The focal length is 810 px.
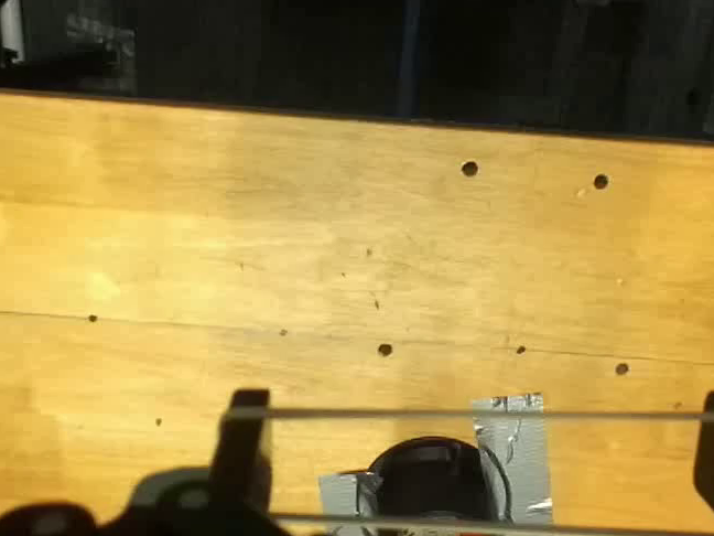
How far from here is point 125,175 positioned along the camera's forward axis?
503 millimetres

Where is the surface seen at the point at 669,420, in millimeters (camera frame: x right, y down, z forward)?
(215, 106, 560)

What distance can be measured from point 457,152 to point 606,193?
0.095 meters

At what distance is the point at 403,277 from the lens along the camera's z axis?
1.724 feet

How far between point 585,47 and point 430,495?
38.14 inches

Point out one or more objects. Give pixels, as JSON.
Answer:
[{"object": "pale rubber band", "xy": [623, 416]}]

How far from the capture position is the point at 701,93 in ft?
4.350

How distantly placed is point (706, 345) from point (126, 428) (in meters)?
0.402

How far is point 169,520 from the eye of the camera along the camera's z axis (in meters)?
0.108

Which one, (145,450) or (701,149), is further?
(145,450)

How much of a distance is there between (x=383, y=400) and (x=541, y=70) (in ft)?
2.966

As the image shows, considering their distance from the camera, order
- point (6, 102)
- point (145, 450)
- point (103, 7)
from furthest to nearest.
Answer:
point (103, 7) → point (145, 450) → point (6, 102)

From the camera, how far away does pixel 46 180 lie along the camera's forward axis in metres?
0.505

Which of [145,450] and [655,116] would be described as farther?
[655,116]

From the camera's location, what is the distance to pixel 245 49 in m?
1.307

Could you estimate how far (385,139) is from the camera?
1.618ft

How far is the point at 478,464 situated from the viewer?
56.4cm

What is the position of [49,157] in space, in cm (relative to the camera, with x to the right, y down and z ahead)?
(-19.1, -6.9, 49.9)
